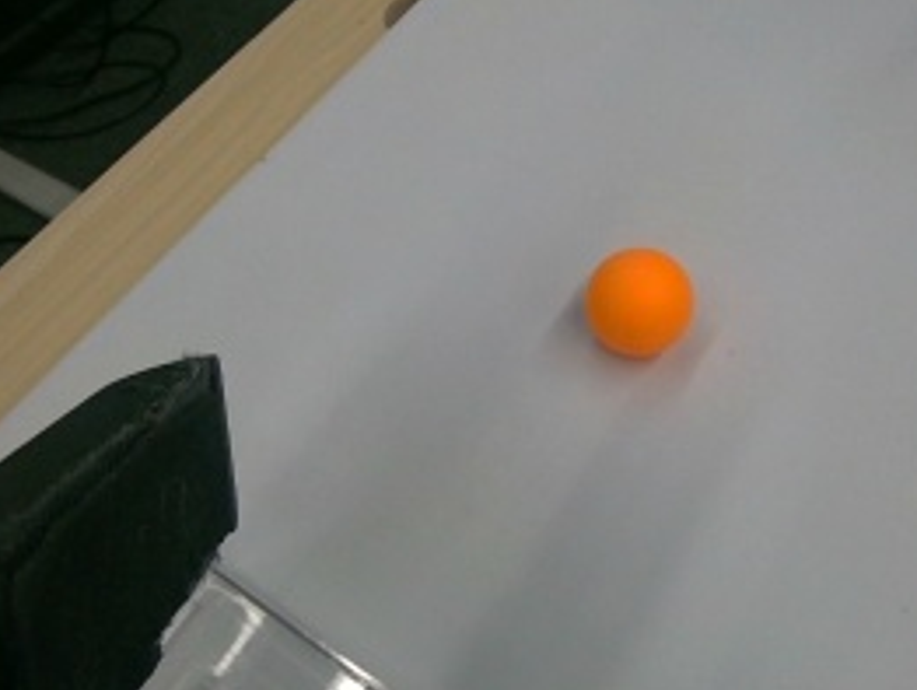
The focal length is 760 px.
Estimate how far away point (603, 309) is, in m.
0.277
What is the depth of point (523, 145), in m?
0.377
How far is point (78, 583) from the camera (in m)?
0.061
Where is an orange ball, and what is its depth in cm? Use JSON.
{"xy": [642, 302], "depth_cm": 27.4}
